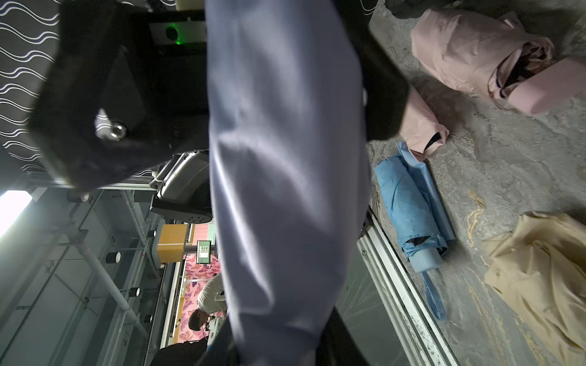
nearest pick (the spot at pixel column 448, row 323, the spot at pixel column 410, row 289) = The spot at pixel column 448, row 323
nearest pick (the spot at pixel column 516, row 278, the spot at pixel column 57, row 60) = The spot at pixel column 57, row 60
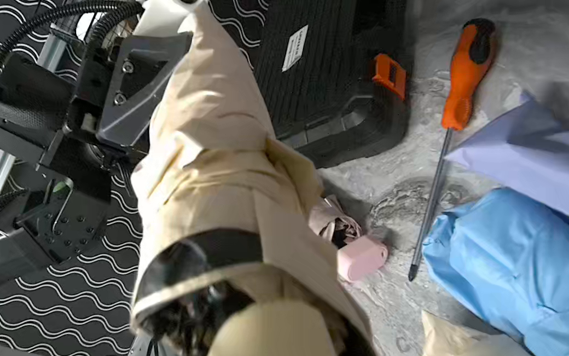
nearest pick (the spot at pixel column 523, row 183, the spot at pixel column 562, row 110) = The spot at pixel column 523, row 183
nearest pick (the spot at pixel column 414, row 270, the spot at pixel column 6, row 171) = The spot at pixel column 414, row 270
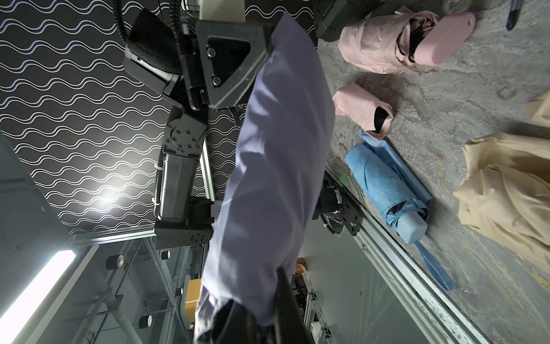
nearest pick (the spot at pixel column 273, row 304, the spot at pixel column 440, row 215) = The spot at pixel column 273, row 304
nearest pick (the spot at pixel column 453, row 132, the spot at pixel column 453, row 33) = The spot at pixel column 453, row 33
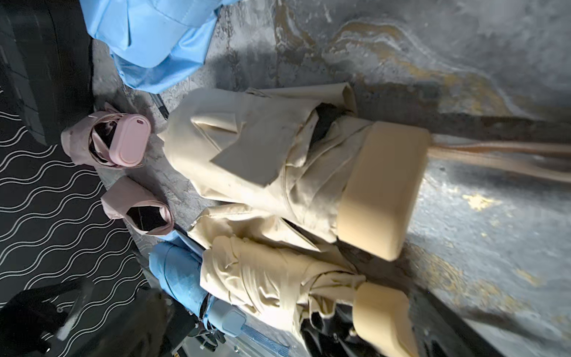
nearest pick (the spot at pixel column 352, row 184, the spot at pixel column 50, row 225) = The spot at pixel column 352, row 184
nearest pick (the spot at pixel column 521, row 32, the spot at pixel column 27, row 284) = The spot at pixel column 521, row 32
